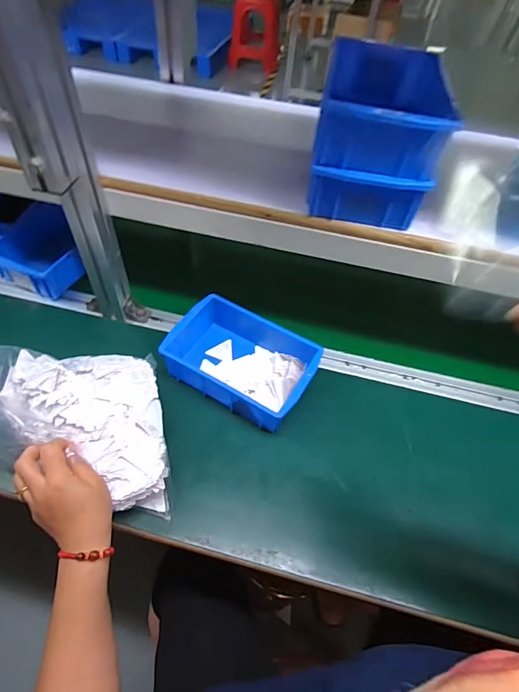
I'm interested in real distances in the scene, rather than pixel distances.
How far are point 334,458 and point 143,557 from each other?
1.455 feet

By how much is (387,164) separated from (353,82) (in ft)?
0.602

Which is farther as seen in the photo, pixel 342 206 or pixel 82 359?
pixel 82 359

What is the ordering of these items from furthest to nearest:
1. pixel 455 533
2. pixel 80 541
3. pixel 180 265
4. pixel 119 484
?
1. pixel 180 265
2. pixel 455 533
3. pixel 119 484
4. pixel 80 541

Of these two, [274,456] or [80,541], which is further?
[274,456]

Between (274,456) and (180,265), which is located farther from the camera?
(180,265)

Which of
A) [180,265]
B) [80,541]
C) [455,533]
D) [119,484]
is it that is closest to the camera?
[80,541]

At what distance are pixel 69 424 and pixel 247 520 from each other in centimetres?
24.4

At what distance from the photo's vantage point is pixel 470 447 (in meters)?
0.552

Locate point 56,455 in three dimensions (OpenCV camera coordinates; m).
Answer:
(-0.217, 0.117, 0.419)

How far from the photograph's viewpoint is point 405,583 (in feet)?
1.558

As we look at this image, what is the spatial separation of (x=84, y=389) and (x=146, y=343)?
8.08 inches

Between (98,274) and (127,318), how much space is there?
9.5 centimetres

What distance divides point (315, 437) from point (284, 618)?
728mm

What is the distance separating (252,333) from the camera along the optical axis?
641mm

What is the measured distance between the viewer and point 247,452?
54.1 cm

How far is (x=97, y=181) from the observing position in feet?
1.661

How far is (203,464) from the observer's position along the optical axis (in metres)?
0.524

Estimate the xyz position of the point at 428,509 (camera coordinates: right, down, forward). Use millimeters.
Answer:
(215, 211, 523)

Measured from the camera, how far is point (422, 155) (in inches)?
16.63

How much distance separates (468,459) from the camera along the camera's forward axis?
1.791 ft

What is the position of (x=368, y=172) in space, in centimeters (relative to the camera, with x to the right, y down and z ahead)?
(11.4, -18.2, 44.1)

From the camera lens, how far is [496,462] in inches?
21.09
